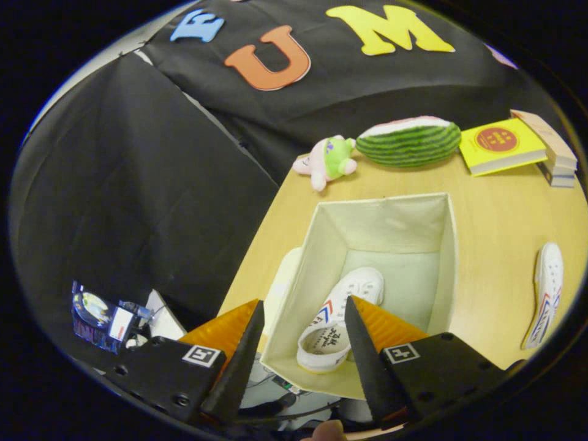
[request] What's the z-distance of the watermelon-shaped cushion @ (408, 142) from the camera? (Unit: centimetres) Round it. Just the number.
[reply] 38
[request] What's the range from the camera to the pink-and-green plush toy @ (329, 160)? (Unit: centimetres) Round it. Just the number.
[reply] 52
[request] How far is the open cream fabric storage box @ (450, 245) from me, looking through this camera? (Unit: centimetres) Round it. Just the number.
[reply] 18
[request] The surface at (229, 129) from the watermelon-shaped cushion @ (408, 142), distance? (Unit: centimetres) Round it. Just the number.
[reply] 74
[request] How far is it from the open cream fabric storage box @ (450, 245) over to the surface at (199, 220)? (Unit: centimetres) Round it. Just the number.
[reply] 87
[request] What distance is the surface at (262, 117) from the camera at? (Unit: centimetres) Round it. Just the number.
[reply] 69
[request] Which has more distance from the camera: the surface at (424, 95) or the surface at (199, 220)?
[reply] surface at (199, 220)
[request] Work out how far the surface at (323, 207) is from the camera's viewpoint. (Unit: centimetres) Round it. Just the number.
[reply] 29
